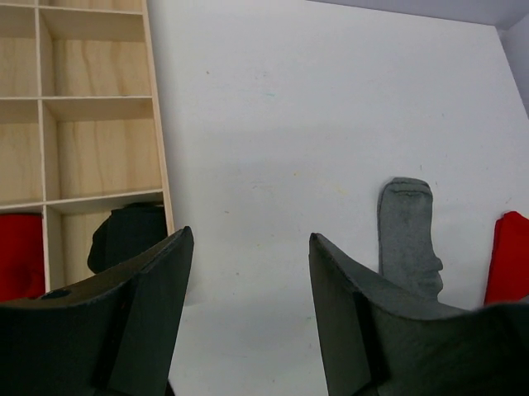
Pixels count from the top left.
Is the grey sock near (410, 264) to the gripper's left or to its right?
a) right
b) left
a
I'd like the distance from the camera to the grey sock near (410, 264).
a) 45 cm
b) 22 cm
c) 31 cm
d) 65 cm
a
